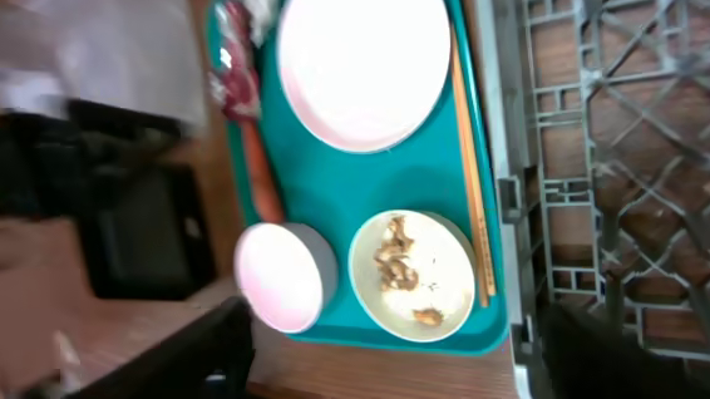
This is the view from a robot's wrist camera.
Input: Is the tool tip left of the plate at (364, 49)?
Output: No
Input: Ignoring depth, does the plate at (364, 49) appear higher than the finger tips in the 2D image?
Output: Yes
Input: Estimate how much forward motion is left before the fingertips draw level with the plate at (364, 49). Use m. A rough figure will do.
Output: 0.34 meters
